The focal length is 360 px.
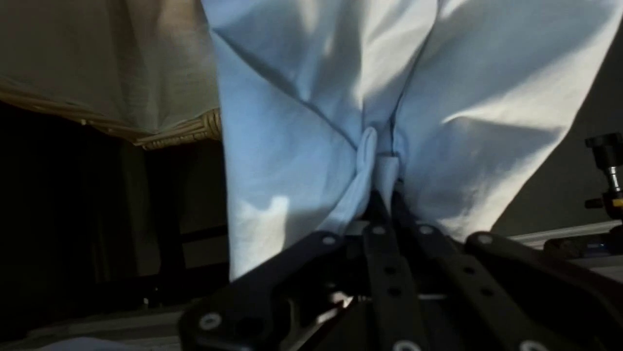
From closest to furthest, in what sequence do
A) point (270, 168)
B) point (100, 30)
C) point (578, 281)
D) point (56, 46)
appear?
point (578, 281) → point (270, 168) → point (56, 46) → point (100, 30)

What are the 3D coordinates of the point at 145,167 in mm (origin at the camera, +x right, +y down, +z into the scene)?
(-585, -32, 1239)

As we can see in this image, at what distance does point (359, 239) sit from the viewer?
0.130 metres

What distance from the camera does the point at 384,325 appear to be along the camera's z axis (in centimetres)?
7.5

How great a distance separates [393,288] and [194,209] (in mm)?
1218

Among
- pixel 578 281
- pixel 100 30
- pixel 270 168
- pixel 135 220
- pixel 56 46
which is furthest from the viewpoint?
pixel 135 220

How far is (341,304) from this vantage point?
0.124m

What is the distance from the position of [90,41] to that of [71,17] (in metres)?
0.023

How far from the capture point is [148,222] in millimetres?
1249

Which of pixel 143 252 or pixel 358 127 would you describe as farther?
pixel 143 252

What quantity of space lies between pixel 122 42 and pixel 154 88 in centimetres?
5.0

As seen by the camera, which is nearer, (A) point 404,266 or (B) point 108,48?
(A) point 404,266

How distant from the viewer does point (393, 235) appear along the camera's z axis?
0.125m

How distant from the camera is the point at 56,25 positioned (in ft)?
0.907

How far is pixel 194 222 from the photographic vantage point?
1.227 meters

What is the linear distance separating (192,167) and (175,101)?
89.5 cm

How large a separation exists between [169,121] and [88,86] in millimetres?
89

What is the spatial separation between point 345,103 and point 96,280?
125.0 cm

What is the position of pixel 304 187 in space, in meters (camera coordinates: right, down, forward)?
(-0.004, 0.004, 0.150)

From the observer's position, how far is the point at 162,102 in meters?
0.377

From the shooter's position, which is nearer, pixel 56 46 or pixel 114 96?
pixel 56 46

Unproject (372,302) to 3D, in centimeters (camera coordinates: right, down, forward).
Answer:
(1.4, 3.0, 8.6)

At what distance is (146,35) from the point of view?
36.5 cm
